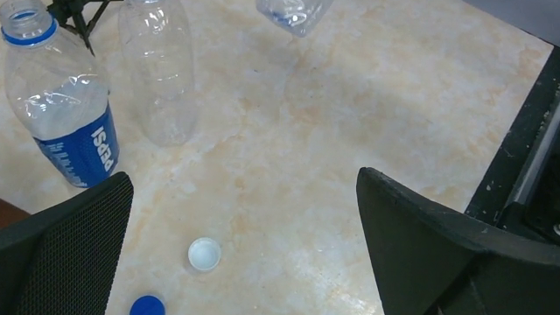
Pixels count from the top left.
The breadth of the white cap near x=204, y=251 is about 3 cm.
For the labelled bottle near x=57, y=87 versus the blue cap near x=147, y=310, the deeper object is the blue cap.
From the viewpoint of this photo, the white cap near x=204, y=251 is 37 cm away.
